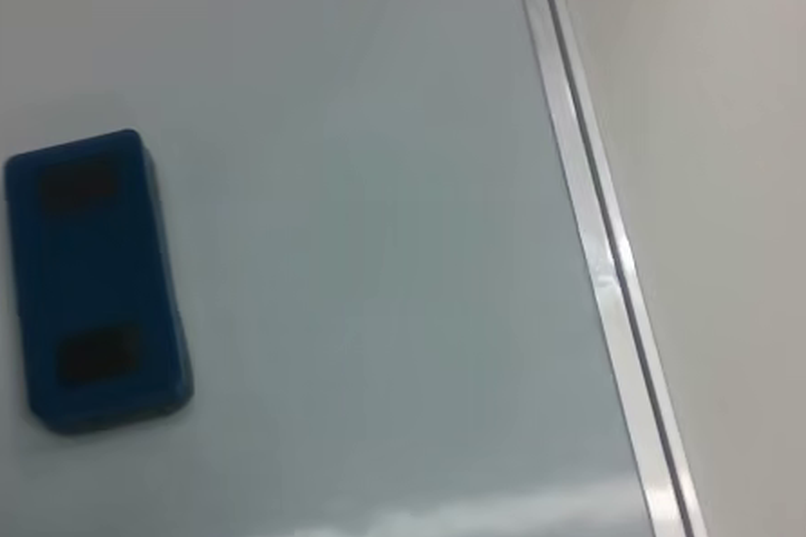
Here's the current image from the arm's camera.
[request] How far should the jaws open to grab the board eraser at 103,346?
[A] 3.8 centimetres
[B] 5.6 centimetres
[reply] B
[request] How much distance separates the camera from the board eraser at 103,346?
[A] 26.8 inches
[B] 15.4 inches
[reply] B
